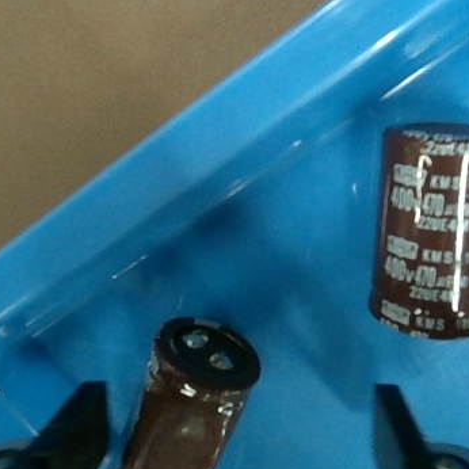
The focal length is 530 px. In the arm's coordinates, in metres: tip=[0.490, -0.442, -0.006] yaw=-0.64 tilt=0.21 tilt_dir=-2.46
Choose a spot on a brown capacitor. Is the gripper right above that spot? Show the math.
Brown capacitor: at (180, 439)
Spot straight below the gripper: (239, 419)
Error right in the picture ≈ -0.010 m
Error up in the picture ≈ 0.017 m (measured in the arm's xy plane; from this camera angle, the point appears below the landing spot)
Picture right, in the arm's axes = (cos(yaw), sin(yaw)) = (cos(-0.64), sin(-0.64)) = (0.802, -0.597)
Picture up, in the arm's axes = (-sin(yaw), cos(yaw)) = (0.597, 0.802)
Move = error right × picture right + error up × picture up = -0.010 × (0.802, -0.597) + 0.017 × (0.597, 0.802) = (0.002, 0.020) m
New position = tip + move = (0.490, -0.442) + (0.002, 0.020) = (0.492, -0.422) m
Length of the move = √(0.002² + 0.020²) = 0.02010 m
Lined up (within 0.02 m)? 0.02010 ≥ 0.02, so no
